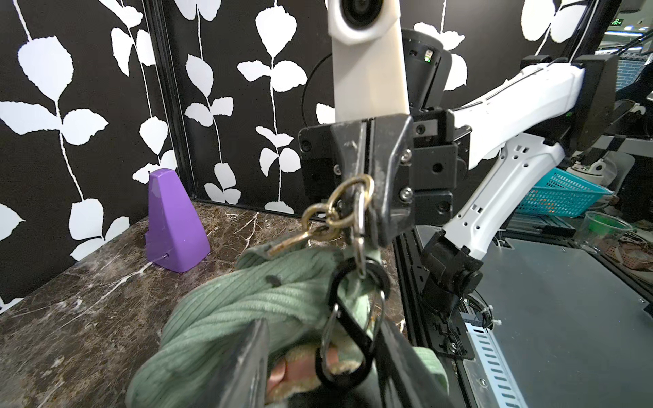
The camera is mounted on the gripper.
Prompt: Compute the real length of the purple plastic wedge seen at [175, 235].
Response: 19.0 centimeters.

